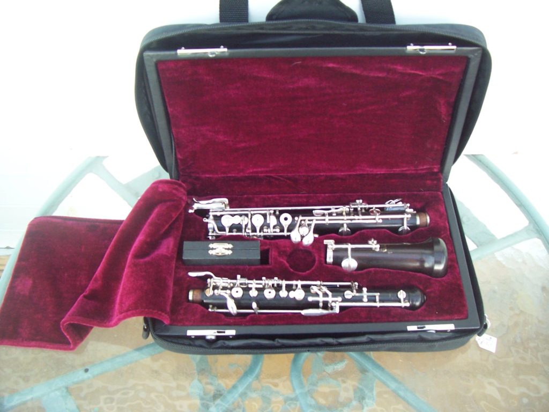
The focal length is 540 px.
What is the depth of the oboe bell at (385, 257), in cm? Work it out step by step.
Edge pixels: (325, 257), (447, 257)
Real size: about 13.3 cm
Size in pixels = 447 - 325 = 122 px
Depth = focal length * real size / size in pixels = 540 * 13.3 / 122 = 58.9 cm
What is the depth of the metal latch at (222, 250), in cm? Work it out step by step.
Edge pixels: (208, 251), (232, 251)
Real size: about 2.6 cm
Size in pixels = 232 - 208 = 24 px
Depth = focal length * real size / size in pixels = 540 * 2.6 / 24 = 58.5 cm
